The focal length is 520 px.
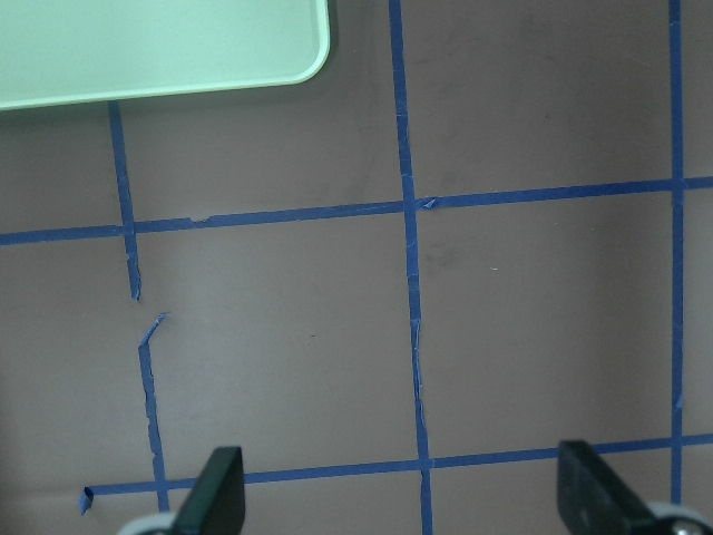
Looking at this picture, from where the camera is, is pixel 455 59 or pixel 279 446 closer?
pixel 455 59

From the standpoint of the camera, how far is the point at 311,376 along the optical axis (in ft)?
1.53

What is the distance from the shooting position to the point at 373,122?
0.44 metres

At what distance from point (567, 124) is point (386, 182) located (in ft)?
0.54

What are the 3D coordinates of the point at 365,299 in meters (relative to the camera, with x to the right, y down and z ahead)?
(0.007, 0.027, 0.459)

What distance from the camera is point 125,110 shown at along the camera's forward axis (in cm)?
43.4

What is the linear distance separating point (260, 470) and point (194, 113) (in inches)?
12.74

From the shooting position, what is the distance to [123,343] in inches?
18.08

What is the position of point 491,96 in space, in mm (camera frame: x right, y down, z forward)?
(114, -147, 439)

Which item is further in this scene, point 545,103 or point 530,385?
point 530,385

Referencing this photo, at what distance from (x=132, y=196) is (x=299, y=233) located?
146 millimetres

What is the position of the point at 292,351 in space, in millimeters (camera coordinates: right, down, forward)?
(-59, 74, 464)

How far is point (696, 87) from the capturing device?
0.44 metres

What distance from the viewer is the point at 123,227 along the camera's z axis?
0.45 meters

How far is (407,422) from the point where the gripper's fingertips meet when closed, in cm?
32.6

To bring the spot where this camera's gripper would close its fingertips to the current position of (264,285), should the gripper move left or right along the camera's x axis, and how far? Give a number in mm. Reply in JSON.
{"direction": "left", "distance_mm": 94}

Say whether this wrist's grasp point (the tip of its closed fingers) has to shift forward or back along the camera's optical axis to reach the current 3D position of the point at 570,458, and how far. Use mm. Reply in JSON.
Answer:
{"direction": "back", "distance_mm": 24}

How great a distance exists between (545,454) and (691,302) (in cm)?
19.1

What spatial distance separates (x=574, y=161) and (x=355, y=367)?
263 mm

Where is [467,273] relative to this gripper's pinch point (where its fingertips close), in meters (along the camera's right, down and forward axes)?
(0.085, -0.054, 0.298)

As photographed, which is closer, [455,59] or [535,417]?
[455,59]

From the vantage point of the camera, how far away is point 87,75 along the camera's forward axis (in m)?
0.43

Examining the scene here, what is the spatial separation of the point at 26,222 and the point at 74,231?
0.136 ft

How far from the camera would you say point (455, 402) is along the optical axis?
1.552 ft

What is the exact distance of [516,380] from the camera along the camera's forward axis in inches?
18.56
